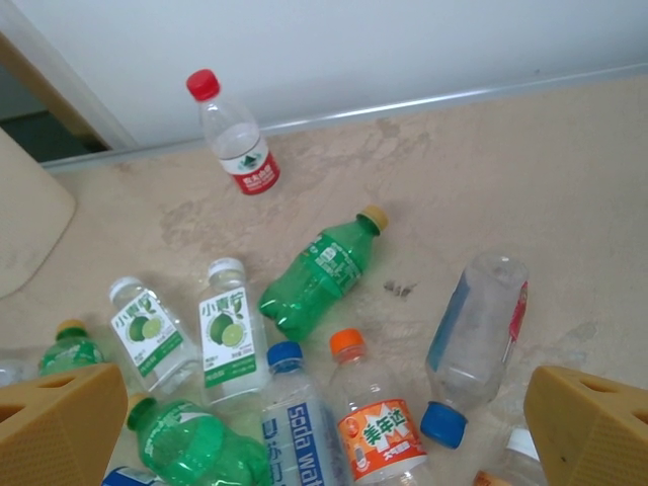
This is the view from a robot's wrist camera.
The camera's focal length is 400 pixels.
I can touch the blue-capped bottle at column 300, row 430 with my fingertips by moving 1.9cm left, 19.3cm down and 13.7cm forward.
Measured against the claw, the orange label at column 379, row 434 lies right.
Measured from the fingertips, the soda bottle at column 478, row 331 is 25.0cm away.
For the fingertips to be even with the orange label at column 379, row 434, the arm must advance 12.2cm.
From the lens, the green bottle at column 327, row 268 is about 37.7cm away.
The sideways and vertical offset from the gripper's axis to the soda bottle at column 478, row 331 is 11.9cm right and 13.0cm down.
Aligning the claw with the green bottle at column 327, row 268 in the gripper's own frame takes 0.2cm right and 12.1cm down.
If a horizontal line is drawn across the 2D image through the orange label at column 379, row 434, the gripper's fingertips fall above it.
